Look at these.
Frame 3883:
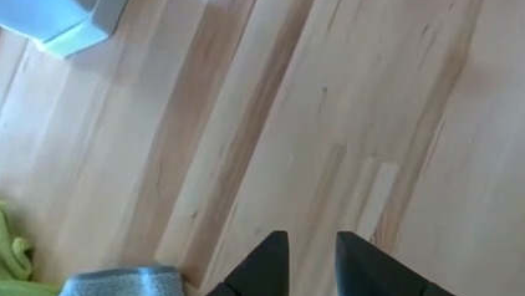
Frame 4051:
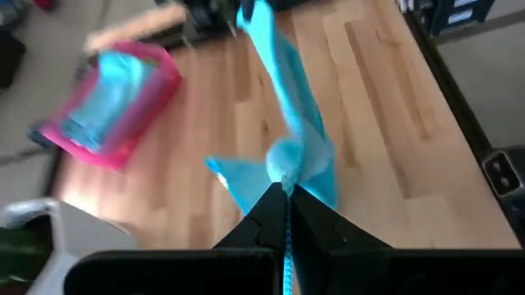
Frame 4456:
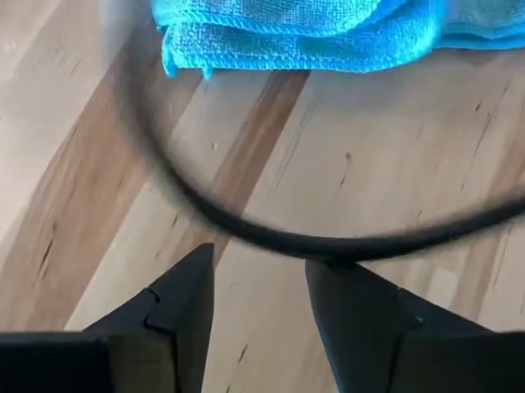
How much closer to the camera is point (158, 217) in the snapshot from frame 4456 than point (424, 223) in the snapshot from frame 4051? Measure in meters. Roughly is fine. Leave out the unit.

0.17

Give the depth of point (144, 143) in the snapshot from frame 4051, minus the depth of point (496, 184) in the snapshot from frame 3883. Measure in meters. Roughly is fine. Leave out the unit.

0.34

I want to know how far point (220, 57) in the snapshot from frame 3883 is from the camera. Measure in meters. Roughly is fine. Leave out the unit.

0.29

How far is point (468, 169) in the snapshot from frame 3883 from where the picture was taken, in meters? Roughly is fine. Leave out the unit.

0.19

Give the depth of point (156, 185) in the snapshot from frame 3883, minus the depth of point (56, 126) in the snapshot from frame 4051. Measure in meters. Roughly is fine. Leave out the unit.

-0.24

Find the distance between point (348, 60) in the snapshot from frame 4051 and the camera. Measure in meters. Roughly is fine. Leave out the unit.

0.45

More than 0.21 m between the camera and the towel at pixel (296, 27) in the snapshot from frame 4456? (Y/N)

N

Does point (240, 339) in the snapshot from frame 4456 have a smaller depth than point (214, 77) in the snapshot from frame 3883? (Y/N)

Y

